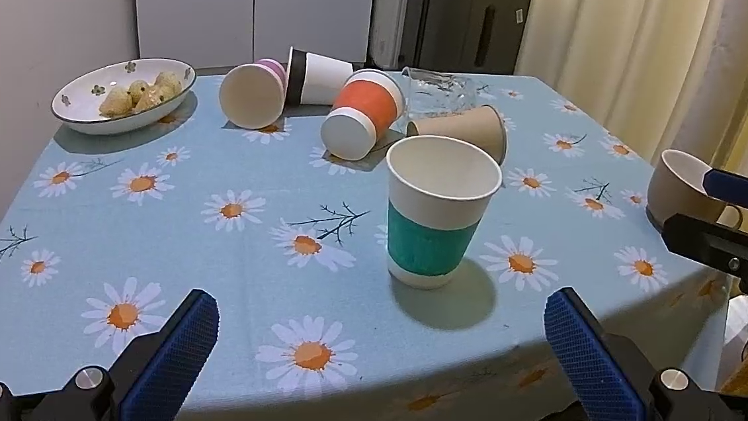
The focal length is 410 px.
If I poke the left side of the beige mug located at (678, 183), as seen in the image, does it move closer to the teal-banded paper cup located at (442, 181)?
No.

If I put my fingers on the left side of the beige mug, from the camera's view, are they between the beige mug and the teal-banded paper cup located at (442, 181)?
Yes.

